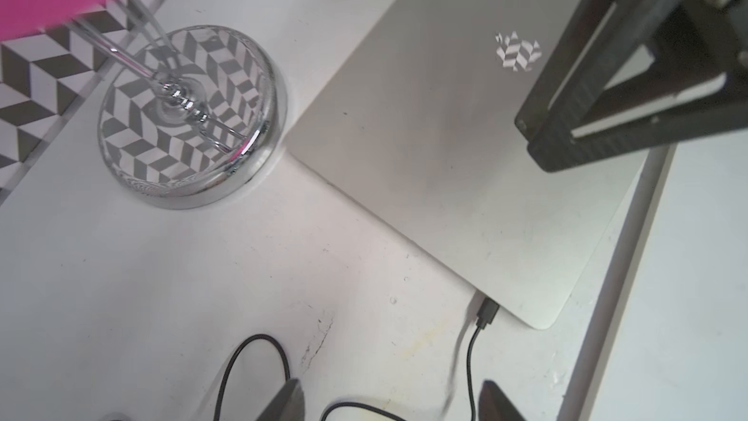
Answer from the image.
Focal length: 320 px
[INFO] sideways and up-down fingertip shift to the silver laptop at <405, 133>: right: 1.0 in, then up: 0.9 in
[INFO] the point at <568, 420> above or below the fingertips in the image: below
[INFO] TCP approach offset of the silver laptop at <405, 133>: 6.7 in
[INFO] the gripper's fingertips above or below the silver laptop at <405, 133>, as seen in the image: below
